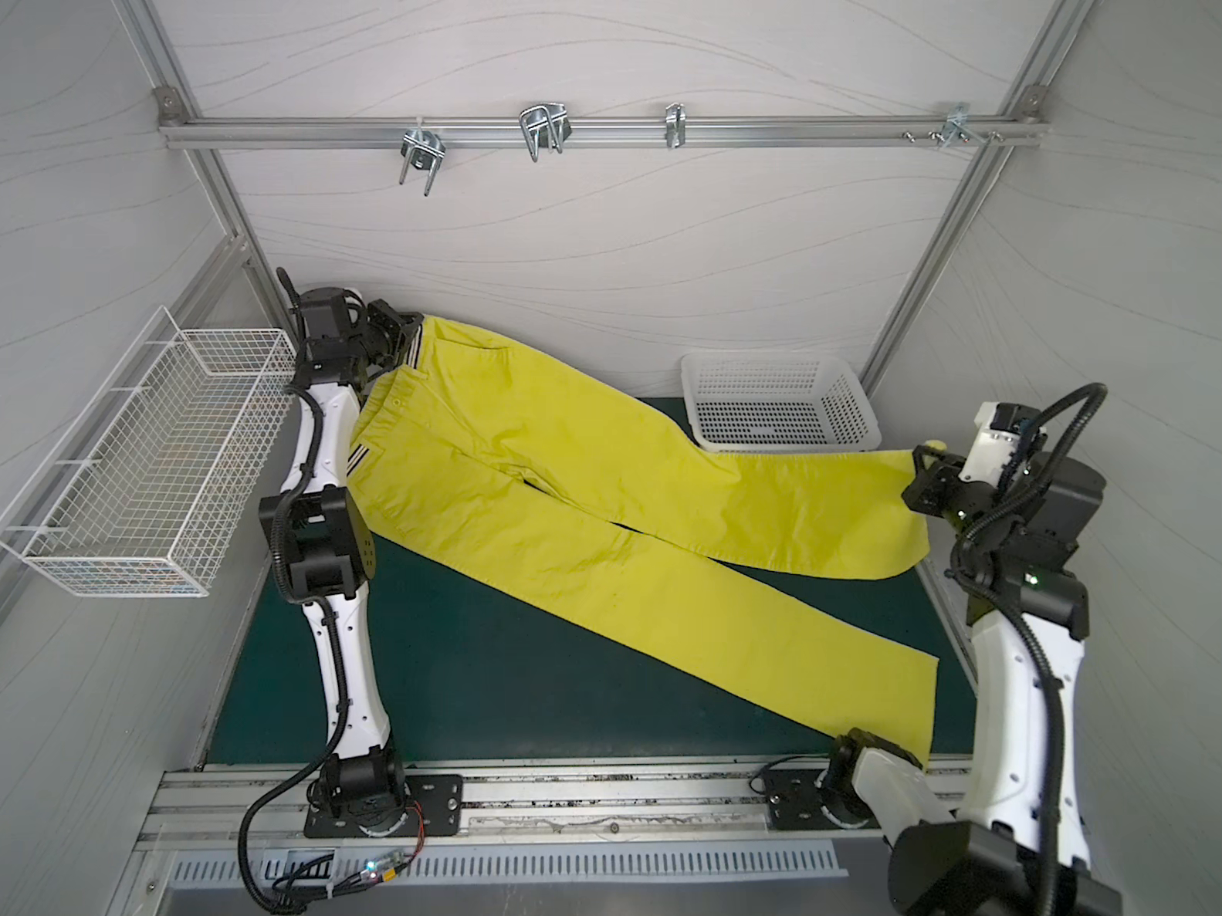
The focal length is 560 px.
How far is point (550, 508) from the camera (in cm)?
105.2
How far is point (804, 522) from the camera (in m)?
0.860
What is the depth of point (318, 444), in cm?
65.8
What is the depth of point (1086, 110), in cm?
73.3
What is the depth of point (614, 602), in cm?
94.2
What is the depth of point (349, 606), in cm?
63.8
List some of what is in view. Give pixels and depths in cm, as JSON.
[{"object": "horizontal aluminium rail", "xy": [174, 132], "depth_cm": 78.7}, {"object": "metal U-bolt hook", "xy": [424, 149], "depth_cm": 80.2}, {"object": "metal bracket hook", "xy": [958, 127], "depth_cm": 77.7}, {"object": "metal double hook clamp", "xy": [545, 125], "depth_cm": 78.2}, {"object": "small metal hook", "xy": [676, 124], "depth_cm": 80.3}]
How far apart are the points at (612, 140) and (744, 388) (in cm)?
60.6
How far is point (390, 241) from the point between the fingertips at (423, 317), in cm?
15.7
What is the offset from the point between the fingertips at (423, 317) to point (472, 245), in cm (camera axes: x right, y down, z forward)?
7.7, -13.4, 3.2
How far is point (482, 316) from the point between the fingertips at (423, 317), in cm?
17.6
